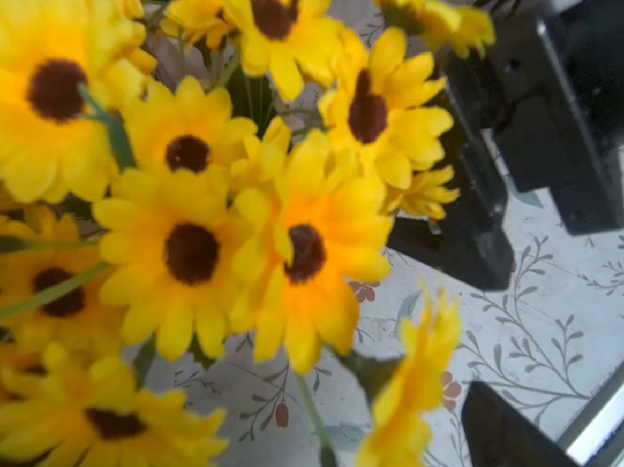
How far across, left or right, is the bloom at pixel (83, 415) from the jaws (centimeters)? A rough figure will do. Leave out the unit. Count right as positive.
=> -4
